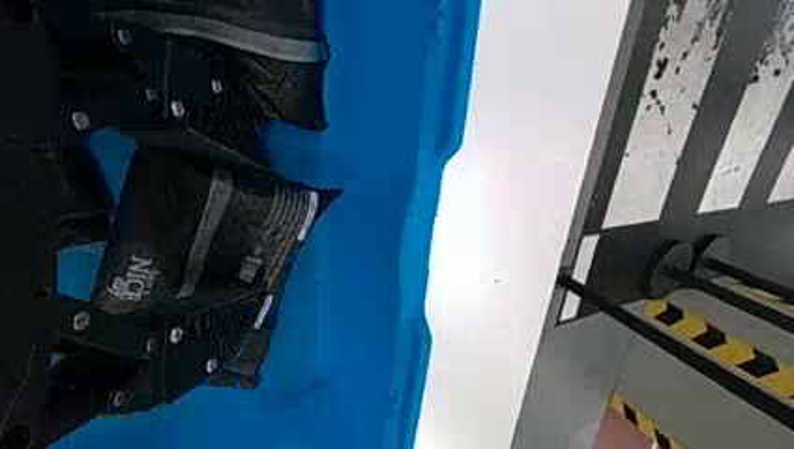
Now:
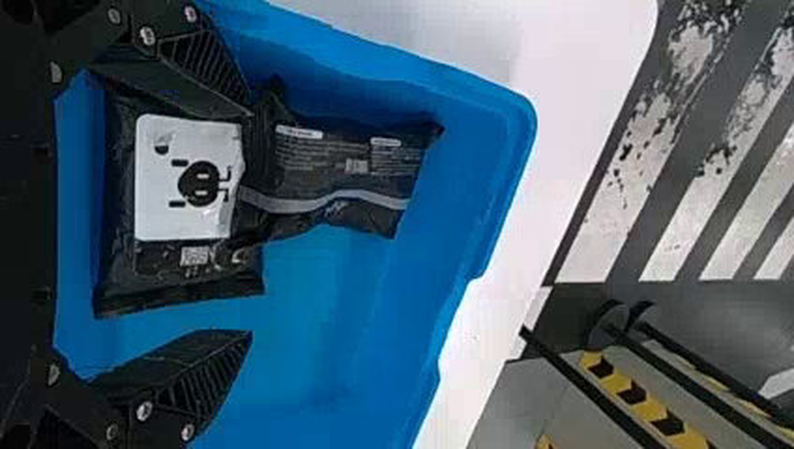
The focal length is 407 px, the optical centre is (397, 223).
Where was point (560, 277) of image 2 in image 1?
[607, 222]
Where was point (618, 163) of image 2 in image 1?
[654, 83]
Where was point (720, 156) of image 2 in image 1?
[776, 54]
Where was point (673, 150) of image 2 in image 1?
[717, 57]
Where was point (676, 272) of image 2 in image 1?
[740, 197]
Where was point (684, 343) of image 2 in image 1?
[761, 275]
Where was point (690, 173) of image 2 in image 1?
[741, 80]
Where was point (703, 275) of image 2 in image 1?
[772, 197]
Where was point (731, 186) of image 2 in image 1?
[792, 88]
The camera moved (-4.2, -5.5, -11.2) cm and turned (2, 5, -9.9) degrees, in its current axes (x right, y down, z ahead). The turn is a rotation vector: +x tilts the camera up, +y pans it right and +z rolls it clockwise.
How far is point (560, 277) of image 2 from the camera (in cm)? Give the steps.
Match in image 1: (607, 222)
Lens distortion: small
Without the rotation = (607, 222) rotated by (-2, -5, 9.9) degrees = (560, 268)
Parallax in y = 268 - 277 = -9 px, too small to triangulate
Depth ~ 185.6 cm
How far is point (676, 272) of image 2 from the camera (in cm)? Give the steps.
Match in image 1: (740, 197)
Lens distortion: small
Without the rotation = (740, 197) rotated by (-2, -5, 9.9) degrees = (682, 265)
Parallax in y = 265 - 272 = -7 px, too small to triangulate
Depth ~ 242.3 cm
